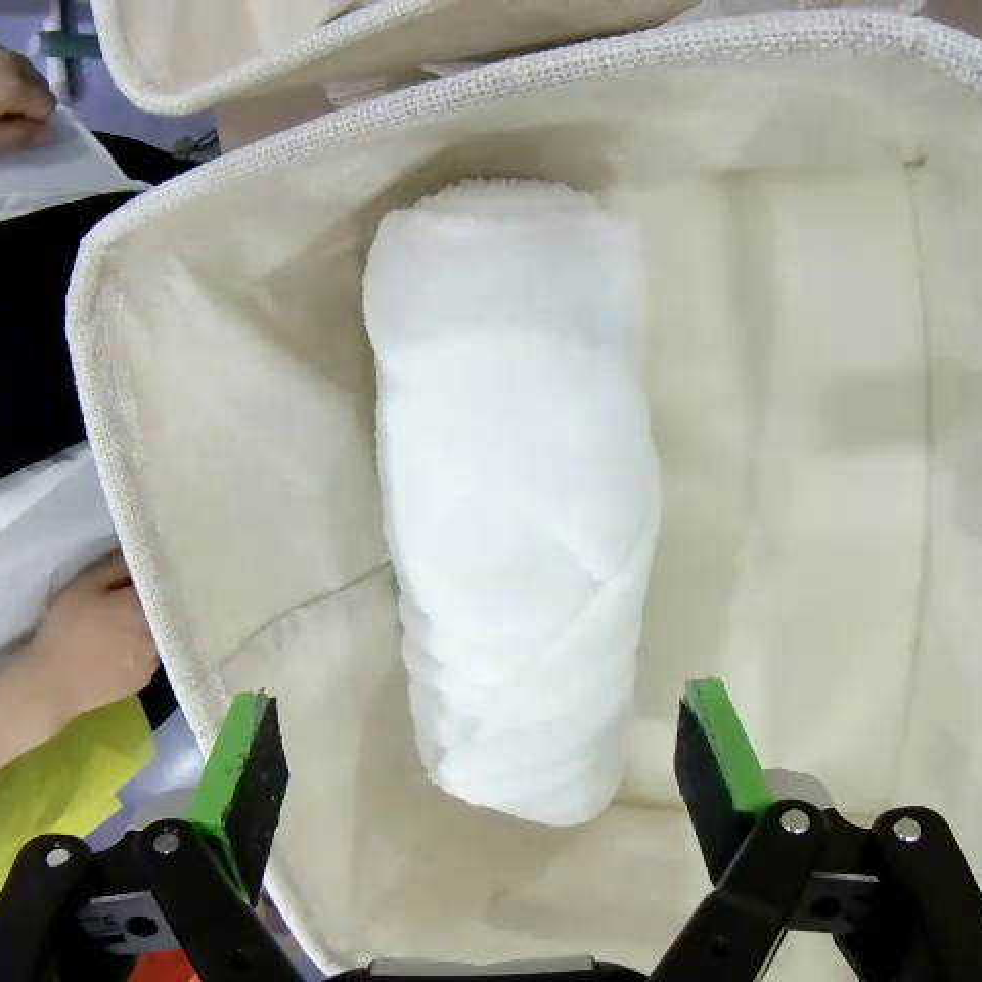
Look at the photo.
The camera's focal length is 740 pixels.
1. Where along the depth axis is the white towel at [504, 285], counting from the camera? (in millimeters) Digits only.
182
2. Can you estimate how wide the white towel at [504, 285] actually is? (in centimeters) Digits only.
8.4
